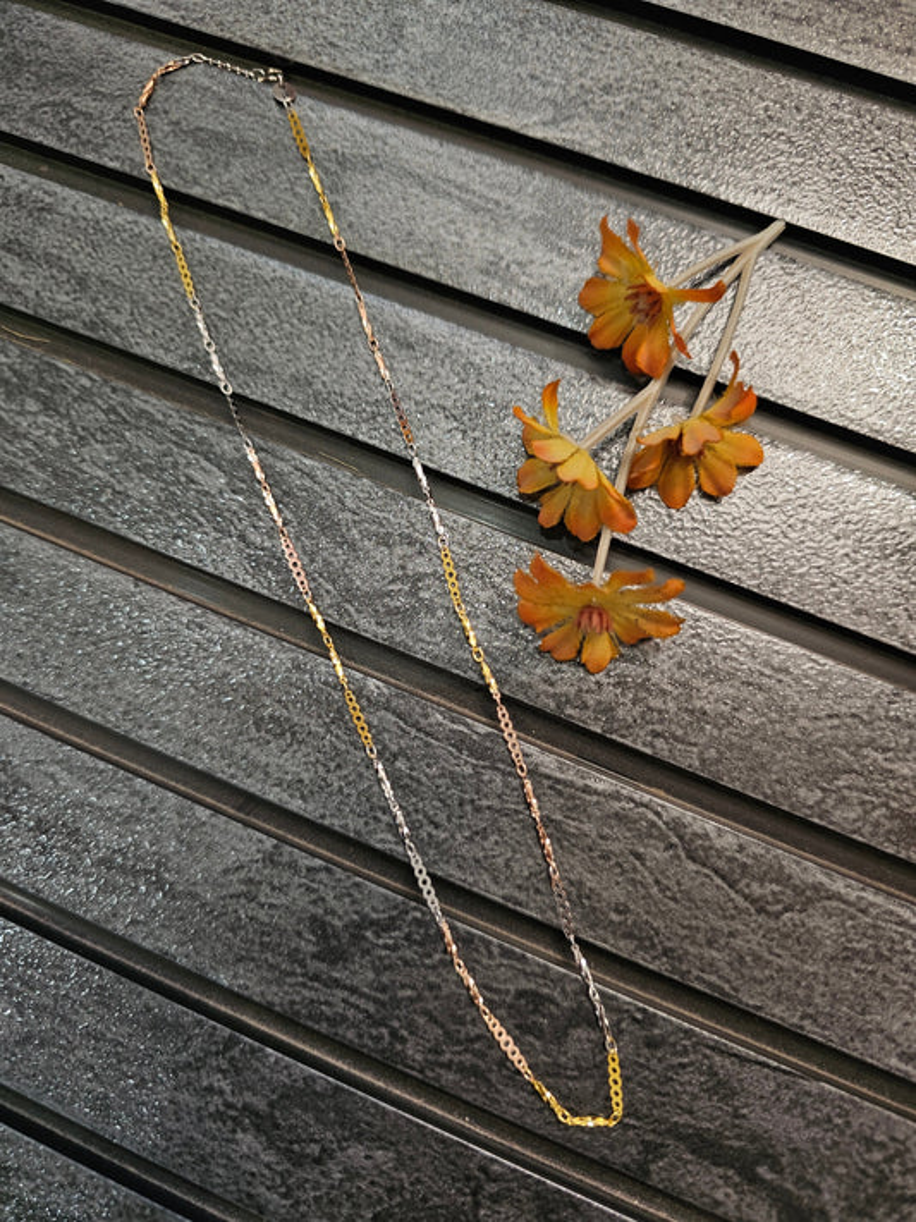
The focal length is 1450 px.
Question: what is distance of the dried flower stem at (x=688, y=330) to the camera
Tell me briefly.
Answer: Somewhere near 0.295 meters.

Question: The multi-tone chain at (x=452, y=588) — real length? Tell me briefly.
Answer: 0.240 meters.

Question: How far should the jaws open to grab the multi-tone chain at (x=452, y=588)? Tell me briefly.
Answer: Maybe 0.031 meters.

Question: I'm curious how wide the flower cluster at (x=640, y=468) is. Tell me briefly.
Answer: 0.046 meters wide.

Question: Report the longest visible dimension of the dried flower stem at (x=688, y=330). Tell me briefly.
Answer: My estimate is 0.081 meters.

Question: How far from the camera would you say the multi-tone chain at (x=452, y=588) is? Tell me briefly.
Answer: 0.310 meters or so.

